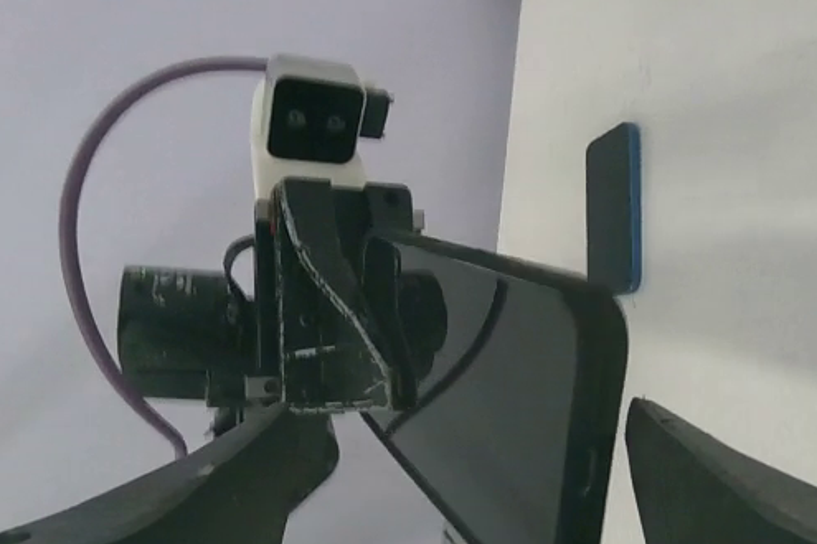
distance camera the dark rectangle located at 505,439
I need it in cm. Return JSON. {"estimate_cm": 14.8}
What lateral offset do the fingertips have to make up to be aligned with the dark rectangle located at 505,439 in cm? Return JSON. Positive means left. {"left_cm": -1.0}
